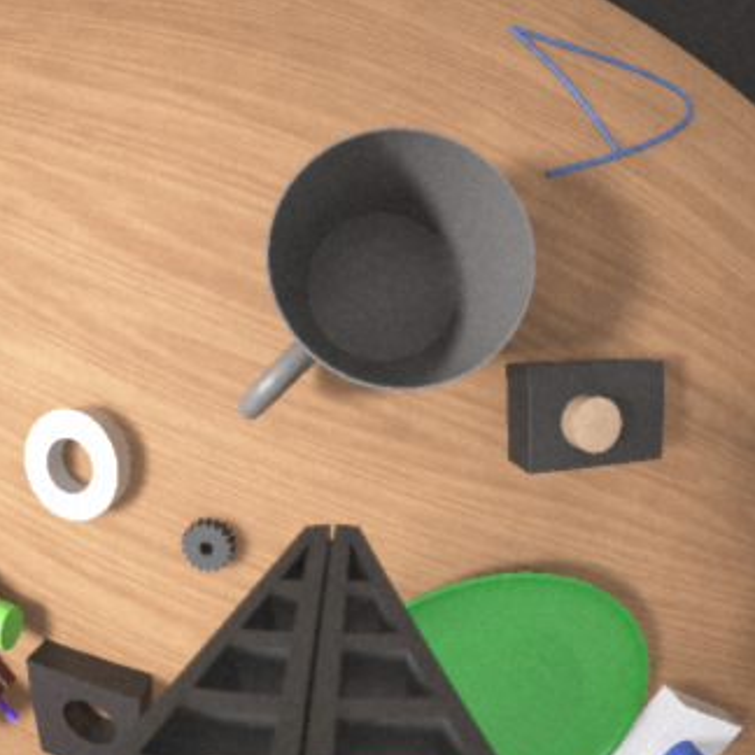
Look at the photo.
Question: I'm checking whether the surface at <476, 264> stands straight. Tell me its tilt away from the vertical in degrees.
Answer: 5

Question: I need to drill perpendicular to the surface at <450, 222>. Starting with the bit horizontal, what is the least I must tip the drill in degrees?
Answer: 6

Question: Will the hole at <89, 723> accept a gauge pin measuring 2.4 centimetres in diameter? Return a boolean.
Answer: True

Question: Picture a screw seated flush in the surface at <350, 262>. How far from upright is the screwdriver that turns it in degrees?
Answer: 0

